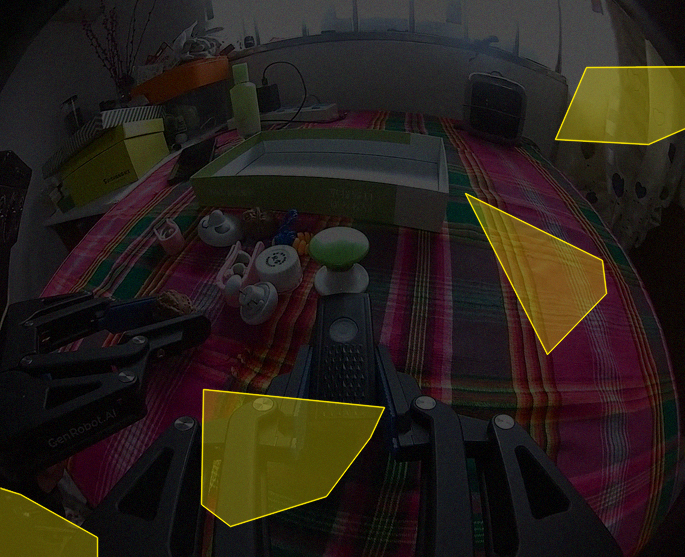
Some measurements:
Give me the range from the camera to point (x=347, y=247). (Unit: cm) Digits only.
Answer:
13.9
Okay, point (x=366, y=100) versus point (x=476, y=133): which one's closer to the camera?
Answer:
point (x=476, y=133)
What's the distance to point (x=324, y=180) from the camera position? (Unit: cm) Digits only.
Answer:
18.5
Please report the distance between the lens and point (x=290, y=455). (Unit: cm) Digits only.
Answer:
6.4
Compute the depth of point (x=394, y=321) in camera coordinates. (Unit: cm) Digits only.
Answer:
14.2
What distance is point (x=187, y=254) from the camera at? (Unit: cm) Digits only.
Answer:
19.5
